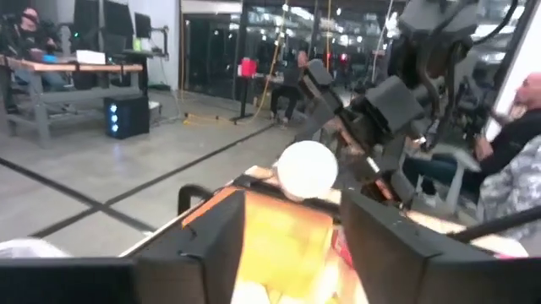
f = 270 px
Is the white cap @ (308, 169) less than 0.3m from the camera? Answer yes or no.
yes
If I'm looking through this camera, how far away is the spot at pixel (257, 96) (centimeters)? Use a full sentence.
Looking through the camera, the spot at pixel (257, 96) is about 528.2cm away.
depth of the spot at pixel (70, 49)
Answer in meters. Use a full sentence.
The spot at pixel (70, 49) lies at roughly 3.371m from the camera.
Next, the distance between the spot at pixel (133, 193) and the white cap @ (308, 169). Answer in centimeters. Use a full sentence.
As the crow flies, the spot at pixel (133, 193) to the white cap @ (308, 169) is 244.5cm.
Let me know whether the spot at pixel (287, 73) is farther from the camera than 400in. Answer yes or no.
no
